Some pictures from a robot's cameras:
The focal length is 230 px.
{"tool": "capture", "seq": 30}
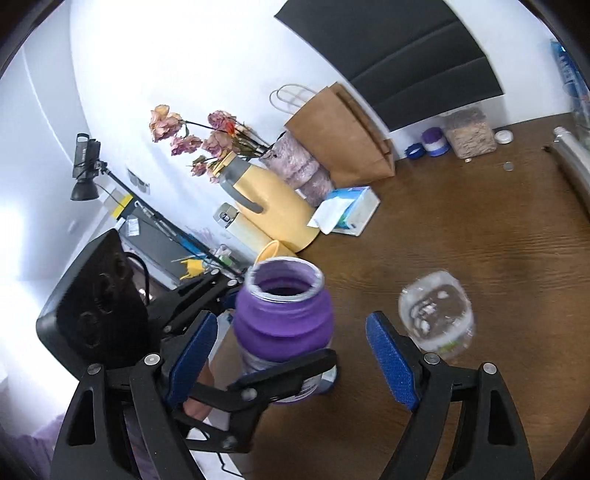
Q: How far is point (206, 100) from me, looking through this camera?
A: 61.7 centimeters
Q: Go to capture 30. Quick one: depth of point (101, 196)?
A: 227.0 centimeters
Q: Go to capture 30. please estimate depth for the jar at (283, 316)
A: 9.8 centimeters
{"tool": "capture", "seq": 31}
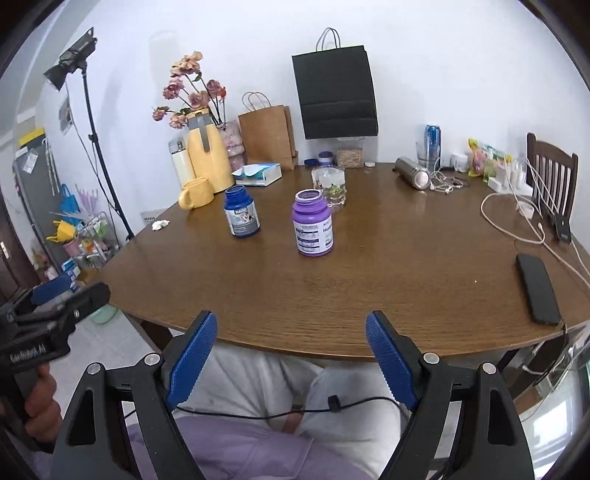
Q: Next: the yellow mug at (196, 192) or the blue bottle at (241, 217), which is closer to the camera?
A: the blue bottle
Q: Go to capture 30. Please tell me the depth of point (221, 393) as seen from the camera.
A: 9.4 centimeters
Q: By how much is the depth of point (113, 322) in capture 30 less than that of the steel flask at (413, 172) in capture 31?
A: 43.0 centimeters
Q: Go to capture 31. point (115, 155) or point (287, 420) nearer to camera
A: point (287, 420)
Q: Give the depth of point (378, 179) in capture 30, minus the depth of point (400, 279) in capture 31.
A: 22.3 centimeters
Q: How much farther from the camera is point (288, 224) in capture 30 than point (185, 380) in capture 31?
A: 48.5 centimeters
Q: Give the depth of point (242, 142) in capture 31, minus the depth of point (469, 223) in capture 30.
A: 58.1 centimeters
